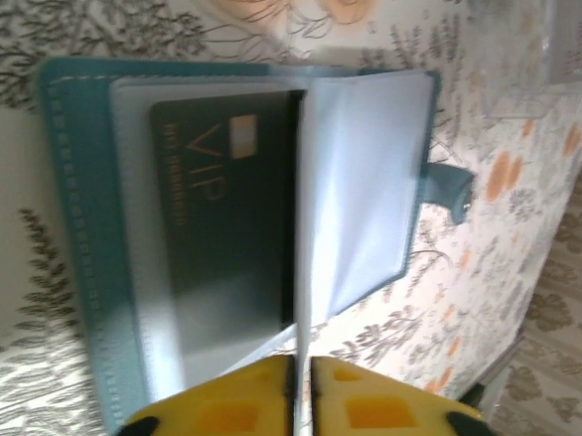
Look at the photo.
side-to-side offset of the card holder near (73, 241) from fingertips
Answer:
left by 0.052 m
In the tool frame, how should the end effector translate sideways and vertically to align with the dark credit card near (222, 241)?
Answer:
left by 0.022 m, up by 0.022 m
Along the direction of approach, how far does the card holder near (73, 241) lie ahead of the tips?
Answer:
0.007 m
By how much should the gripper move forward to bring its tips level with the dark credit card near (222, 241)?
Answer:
0.028 m
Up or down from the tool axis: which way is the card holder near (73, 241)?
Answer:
up
